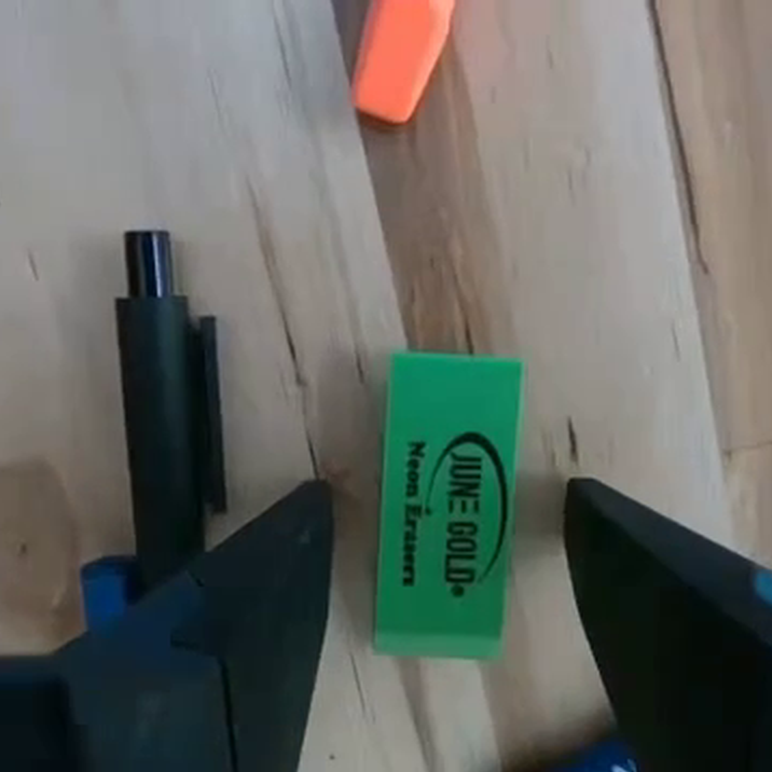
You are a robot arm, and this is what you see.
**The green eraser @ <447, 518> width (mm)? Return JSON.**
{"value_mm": 18}

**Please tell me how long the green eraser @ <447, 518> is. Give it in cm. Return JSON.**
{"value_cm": 4.1}

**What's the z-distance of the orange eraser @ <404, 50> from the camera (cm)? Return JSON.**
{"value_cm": 8.5}

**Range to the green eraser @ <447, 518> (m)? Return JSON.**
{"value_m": 0.092}

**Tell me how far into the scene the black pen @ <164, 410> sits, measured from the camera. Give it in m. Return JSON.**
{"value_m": 0.091}

